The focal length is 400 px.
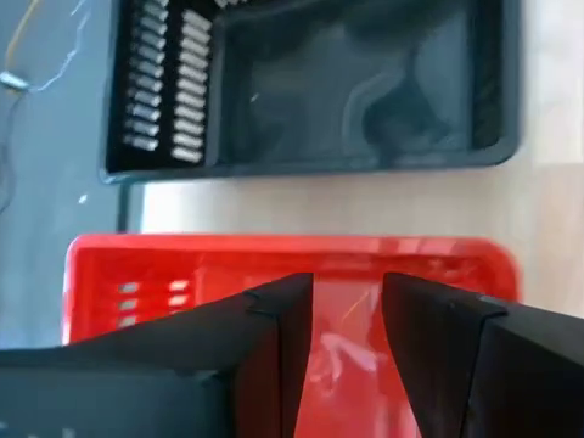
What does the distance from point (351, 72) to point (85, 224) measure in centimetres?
155.0

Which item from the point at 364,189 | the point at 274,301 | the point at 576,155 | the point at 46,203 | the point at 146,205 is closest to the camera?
the point at 274,301

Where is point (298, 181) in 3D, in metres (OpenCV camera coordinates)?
(0.006, -0.032, 0.343)

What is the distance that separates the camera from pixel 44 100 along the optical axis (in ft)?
6.104

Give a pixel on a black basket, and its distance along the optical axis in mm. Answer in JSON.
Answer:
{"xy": [323, 85], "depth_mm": 327}

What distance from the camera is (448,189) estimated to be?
0.284m

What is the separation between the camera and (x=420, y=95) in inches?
11.35

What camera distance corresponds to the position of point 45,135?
5.961 ft

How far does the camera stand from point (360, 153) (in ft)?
0.998

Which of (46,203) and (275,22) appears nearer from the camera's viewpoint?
(275,22)

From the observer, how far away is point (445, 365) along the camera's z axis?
0.072 m

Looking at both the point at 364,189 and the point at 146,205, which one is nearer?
the point at 364,189

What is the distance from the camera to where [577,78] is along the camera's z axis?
9.89 inches

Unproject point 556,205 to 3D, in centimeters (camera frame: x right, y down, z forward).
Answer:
(17.6, -0.9, 25.1)

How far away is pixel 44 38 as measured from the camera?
193.7 centimetres

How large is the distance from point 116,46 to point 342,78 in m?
0.172

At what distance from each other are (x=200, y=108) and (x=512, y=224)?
0.274 metres

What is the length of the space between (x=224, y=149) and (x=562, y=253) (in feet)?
0.922

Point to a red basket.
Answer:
[285, 269]
